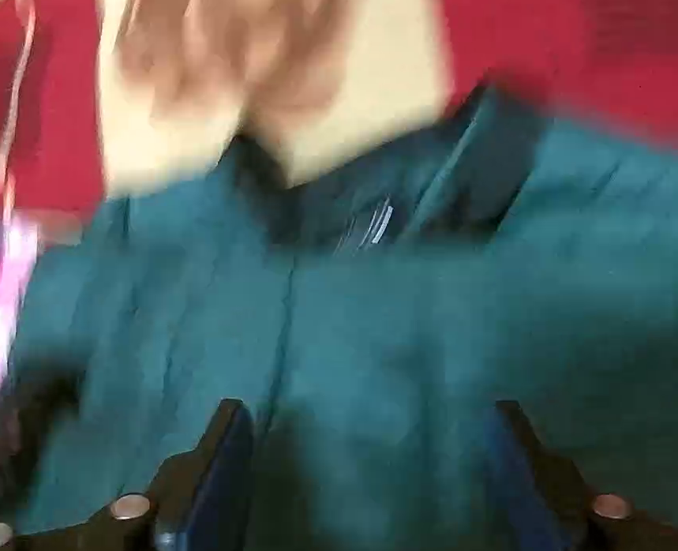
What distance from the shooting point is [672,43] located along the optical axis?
0.532 feet

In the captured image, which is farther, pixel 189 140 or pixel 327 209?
pixel 189 140

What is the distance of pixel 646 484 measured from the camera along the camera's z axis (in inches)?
3.70

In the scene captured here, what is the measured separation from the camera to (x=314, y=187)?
0.24 meters

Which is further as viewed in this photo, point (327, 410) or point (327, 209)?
point (327, 209)

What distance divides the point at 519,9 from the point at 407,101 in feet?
0.24

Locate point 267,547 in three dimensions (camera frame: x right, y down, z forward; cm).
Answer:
(-1.9, 6.8, 10.7)

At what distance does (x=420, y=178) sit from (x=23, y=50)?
1.390 ft

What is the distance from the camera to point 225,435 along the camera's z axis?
9.6 centimetres

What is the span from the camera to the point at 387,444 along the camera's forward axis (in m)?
0.12

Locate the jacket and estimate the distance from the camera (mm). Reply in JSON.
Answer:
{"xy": [436, 319], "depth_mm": 143}

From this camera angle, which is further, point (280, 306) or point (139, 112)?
point (139, 112)

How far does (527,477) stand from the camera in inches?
3.13

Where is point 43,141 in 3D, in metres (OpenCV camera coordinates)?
(-0.263, -0.119, 0.364)

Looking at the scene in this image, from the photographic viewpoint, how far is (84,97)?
1.098ft

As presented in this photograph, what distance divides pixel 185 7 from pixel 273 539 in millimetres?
298

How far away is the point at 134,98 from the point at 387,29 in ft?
0.63

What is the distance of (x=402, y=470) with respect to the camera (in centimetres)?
11.5
